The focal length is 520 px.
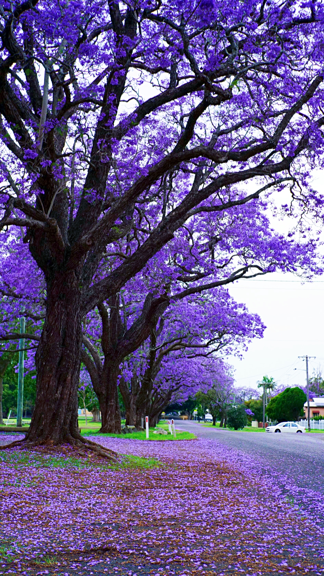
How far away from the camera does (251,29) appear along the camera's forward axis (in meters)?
10.3

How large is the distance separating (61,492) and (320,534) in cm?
355

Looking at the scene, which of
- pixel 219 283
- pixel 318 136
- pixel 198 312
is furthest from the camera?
pixel 198 312

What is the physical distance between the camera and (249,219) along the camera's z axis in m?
18.5

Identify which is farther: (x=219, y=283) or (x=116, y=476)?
(x=219, y=283)

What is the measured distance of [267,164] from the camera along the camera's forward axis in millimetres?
11891

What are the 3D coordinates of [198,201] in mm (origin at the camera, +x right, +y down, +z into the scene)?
(831, -1988, 11883)

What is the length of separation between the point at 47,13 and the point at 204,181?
5.18 m

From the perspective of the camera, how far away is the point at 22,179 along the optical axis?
35.3 feet

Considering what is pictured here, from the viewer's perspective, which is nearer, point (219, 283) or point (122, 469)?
point (122, 469)

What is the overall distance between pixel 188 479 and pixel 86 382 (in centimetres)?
2902

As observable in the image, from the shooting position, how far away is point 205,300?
78.8 ft

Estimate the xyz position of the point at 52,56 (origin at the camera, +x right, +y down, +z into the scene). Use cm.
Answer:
(-201, -423, 950)

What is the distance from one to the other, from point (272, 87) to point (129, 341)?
402 inches

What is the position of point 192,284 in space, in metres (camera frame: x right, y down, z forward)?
(1.41, -0.18, 23.95)

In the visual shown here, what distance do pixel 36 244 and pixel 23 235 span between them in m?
0.45

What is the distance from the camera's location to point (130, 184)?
13125mm

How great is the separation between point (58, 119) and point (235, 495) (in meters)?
7.68

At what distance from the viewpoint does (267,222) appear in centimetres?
1944

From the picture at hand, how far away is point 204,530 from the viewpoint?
17.9ft

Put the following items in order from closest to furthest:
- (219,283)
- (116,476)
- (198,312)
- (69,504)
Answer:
(69,504), (116,476), (219,283), (198,312)

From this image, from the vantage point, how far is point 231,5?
10.0 metres

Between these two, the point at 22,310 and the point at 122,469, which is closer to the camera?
the point at 122,469
